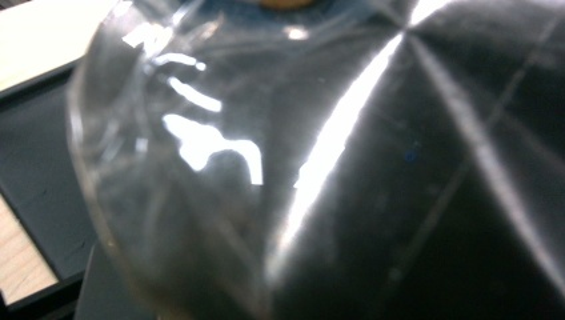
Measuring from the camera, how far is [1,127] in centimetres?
22.4

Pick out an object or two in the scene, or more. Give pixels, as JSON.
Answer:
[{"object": "clear jar", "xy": [280, 166]}]

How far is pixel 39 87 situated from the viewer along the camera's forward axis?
0.247 meters

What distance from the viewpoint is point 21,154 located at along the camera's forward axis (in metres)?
0.214
